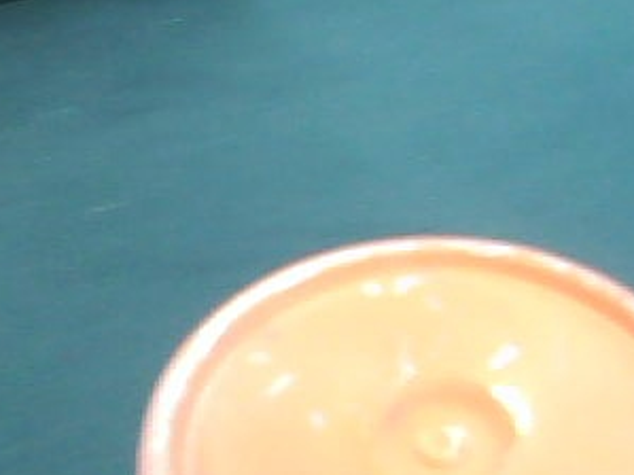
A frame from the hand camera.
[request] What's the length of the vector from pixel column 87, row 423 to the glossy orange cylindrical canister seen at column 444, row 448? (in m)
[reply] 0.455 metres
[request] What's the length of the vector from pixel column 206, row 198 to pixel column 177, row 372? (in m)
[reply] 0.554 metres
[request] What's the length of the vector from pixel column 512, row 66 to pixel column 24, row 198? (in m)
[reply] 0.333 metres
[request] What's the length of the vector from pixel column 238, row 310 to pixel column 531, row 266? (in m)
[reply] 0.028 metres
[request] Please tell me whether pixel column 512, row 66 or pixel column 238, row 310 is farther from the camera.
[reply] pixel column 512, row 66
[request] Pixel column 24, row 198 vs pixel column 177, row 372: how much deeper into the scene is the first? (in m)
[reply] 0.570 metres
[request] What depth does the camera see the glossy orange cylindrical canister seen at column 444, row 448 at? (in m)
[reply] 0.086 metres
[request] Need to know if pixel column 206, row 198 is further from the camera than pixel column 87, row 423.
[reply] yes
